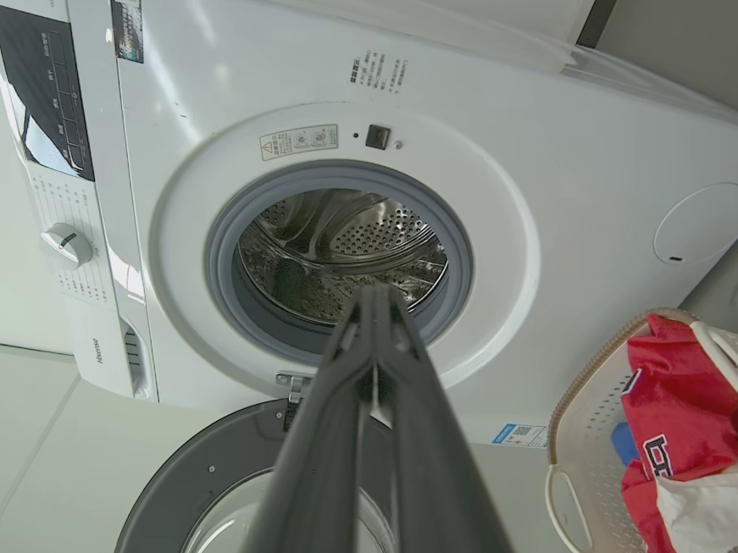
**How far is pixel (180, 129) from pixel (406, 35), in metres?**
roughly 0.227 m

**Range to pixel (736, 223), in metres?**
It's about 0.480 m away.

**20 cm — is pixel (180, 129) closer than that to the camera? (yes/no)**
no

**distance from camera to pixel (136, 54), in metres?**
About 0.358 m from the camera.

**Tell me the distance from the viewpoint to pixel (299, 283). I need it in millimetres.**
Roughly 839 mm.

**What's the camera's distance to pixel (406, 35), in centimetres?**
About 35.0 cm from the camera.

